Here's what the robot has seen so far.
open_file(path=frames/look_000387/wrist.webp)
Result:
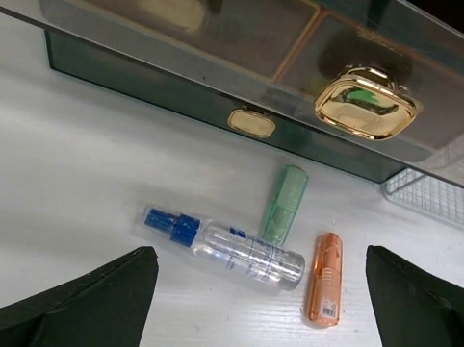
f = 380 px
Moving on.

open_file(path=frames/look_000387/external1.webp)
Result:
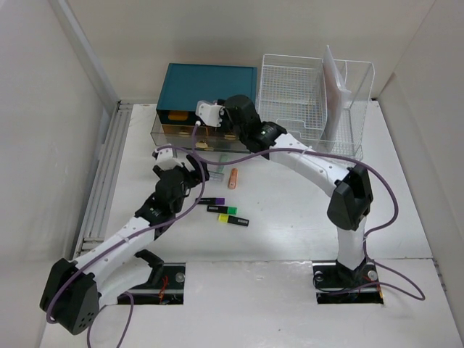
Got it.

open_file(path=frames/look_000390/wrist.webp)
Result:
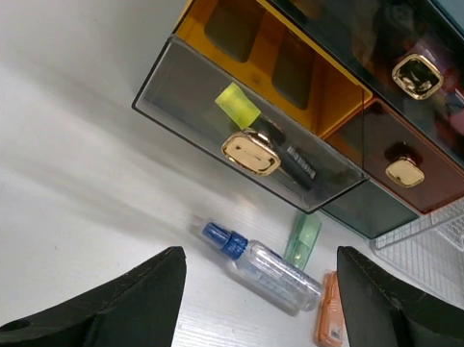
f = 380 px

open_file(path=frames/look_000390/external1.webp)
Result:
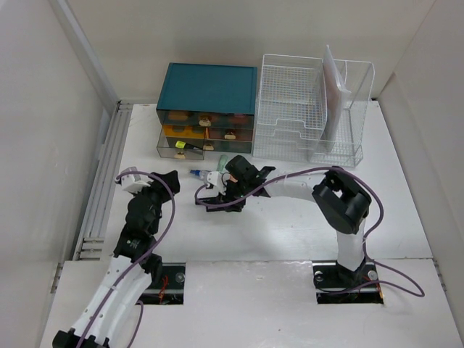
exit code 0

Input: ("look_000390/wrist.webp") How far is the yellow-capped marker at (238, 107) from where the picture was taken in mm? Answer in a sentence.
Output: The range from the camera to the yellow-capped marker at (238, 107) is 290mm.
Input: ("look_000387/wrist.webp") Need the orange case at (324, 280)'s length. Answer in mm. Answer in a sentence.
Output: Along its longest axis, the orange case at (324, 280) measures 86mm.
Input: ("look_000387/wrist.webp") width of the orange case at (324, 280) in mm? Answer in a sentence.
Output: A grasp on the orange case at (324, 280) requires a jaw opening of about 28mm.
